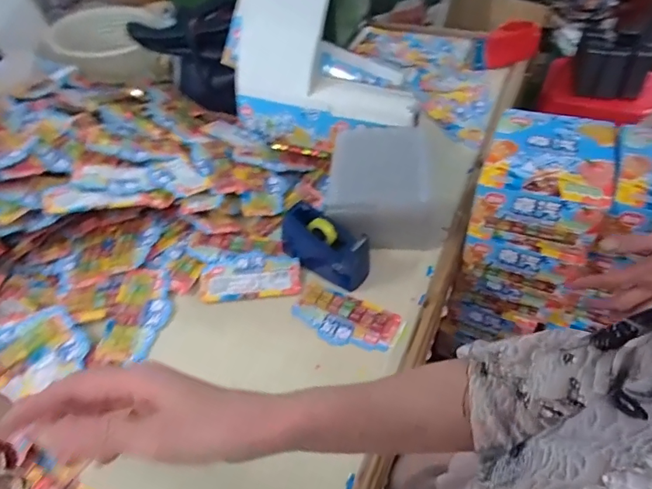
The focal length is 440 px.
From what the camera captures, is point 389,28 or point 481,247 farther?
point 389,28

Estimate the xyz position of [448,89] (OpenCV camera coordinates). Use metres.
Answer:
(0.270, -0.341, 0.981)

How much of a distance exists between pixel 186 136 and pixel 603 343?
76.0 cm

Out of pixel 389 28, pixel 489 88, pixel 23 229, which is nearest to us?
pixel 23 229

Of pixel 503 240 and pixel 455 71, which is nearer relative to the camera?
pixel 503 240

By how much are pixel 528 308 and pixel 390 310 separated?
0.801ft

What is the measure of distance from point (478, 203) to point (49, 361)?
60.0 centimetres

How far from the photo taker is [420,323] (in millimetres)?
588

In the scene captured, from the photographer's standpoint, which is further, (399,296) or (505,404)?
(399,296)

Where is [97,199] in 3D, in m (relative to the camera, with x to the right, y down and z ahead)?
(-0.355, -0.070, 0.690)

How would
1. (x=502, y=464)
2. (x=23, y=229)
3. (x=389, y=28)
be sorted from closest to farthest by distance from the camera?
1. (x=502, y=464)
2. (x=23, y=229)
3. (x=389, y=28)

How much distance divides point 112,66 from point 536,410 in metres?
1.14

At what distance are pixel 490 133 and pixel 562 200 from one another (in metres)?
0.37

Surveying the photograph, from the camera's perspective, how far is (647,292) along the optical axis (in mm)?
500

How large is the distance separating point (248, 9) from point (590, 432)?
40.25 inches

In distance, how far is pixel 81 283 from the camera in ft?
2.12

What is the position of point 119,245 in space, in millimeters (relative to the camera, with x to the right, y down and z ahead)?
(-326, 1, 700)

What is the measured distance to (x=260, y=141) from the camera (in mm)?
870

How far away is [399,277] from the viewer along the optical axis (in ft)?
2.18

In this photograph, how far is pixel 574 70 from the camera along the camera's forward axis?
119.1 centimetres

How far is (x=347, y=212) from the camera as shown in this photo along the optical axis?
64.2 cm

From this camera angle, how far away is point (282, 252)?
70.8cm

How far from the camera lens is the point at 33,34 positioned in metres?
1.00
